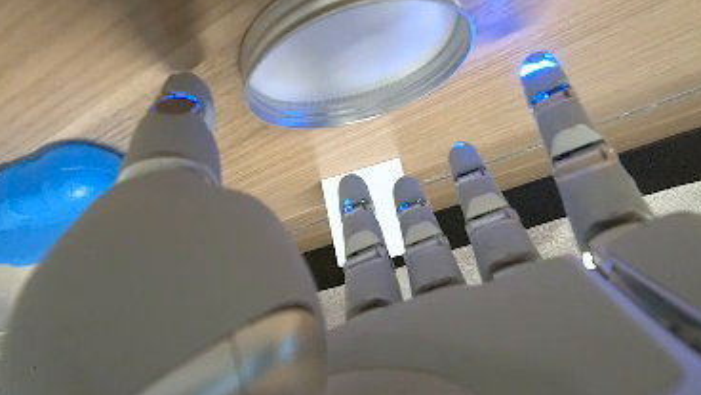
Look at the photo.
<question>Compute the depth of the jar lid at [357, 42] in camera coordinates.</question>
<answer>Approximately 0.150 meters</answer>
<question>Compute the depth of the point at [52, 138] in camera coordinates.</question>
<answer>Approximately 0.171 meters</answer>
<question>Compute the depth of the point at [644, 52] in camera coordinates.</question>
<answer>Approximately 0.249 meters</answer>
